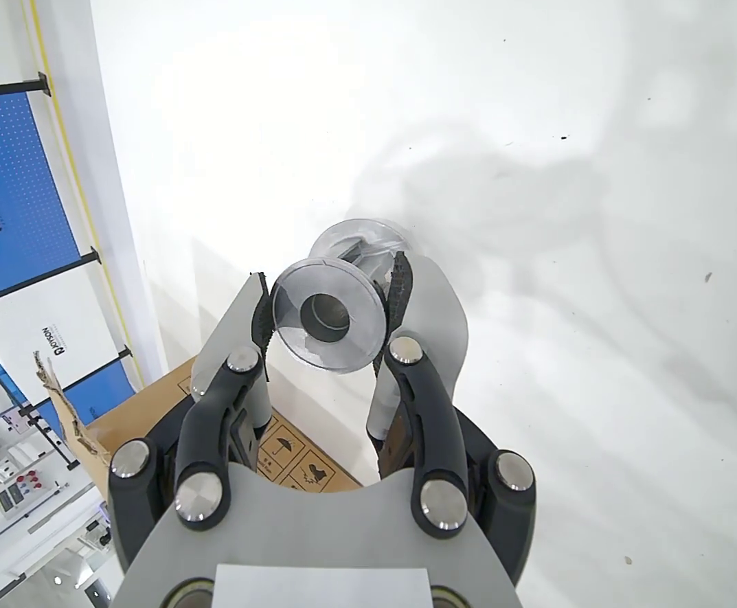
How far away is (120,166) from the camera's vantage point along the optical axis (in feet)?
5.28

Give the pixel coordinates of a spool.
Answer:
[330,334]

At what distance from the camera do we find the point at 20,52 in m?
1.54

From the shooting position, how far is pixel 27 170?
6.242 ft

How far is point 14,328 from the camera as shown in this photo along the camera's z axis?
2.35 meters

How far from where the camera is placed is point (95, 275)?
2.73 m

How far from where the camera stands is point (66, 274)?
2510mm

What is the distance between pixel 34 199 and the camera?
6.670ft

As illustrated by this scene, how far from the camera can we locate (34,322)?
8.141 ft
